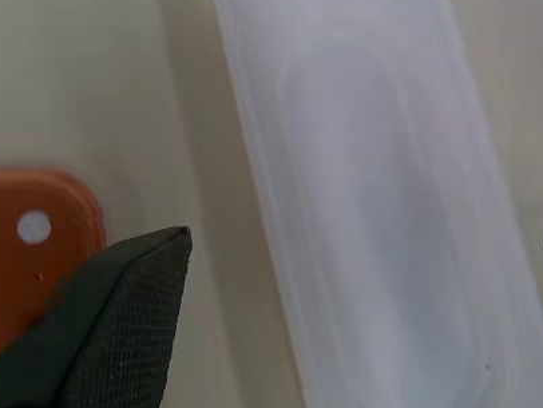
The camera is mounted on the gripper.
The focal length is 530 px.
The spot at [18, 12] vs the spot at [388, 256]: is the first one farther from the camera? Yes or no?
No

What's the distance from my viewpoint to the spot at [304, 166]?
It's roughly 140 mm from the lens.

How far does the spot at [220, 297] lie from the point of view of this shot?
122 mm from the camera.

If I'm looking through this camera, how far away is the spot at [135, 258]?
Its depth is about 81 mm.

